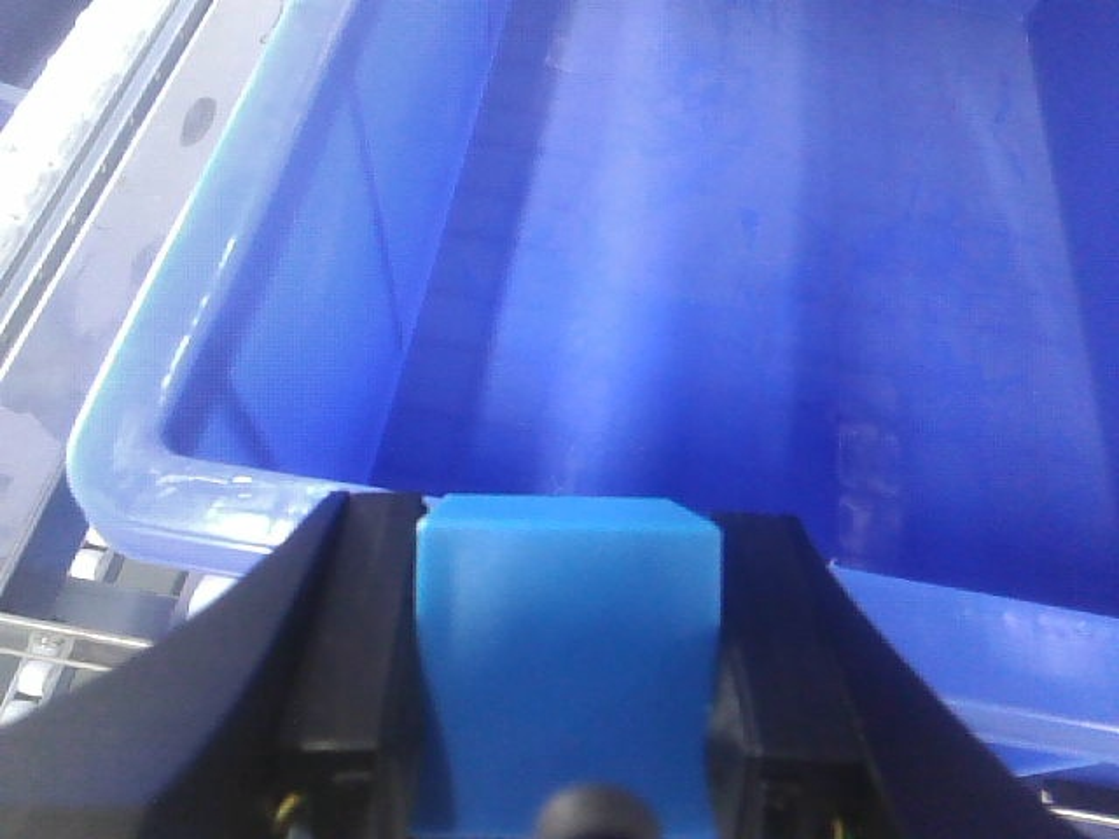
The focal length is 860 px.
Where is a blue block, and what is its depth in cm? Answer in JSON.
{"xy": [569, 610], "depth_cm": 9.3}
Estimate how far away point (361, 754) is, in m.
0.074
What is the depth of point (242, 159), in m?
0.205
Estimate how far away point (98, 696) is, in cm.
7.0
